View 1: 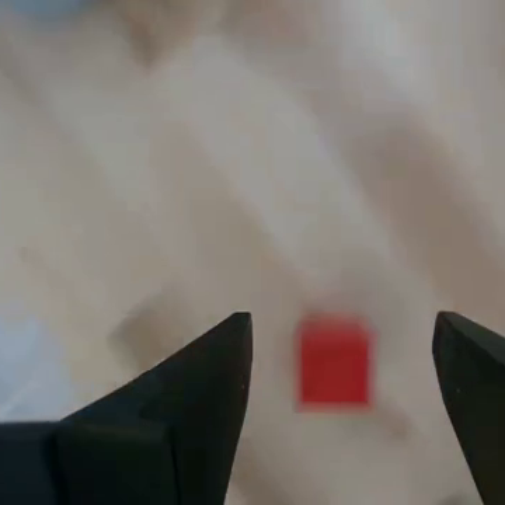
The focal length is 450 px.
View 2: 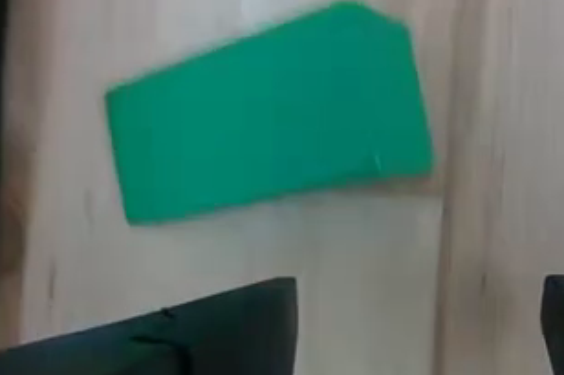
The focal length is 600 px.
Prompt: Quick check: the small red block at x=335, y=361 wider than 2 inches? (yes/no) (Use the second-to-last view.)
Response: No

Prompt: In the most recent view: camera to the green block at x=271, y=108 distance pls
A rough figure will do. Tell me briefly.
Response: I'd estimate 4 inches.

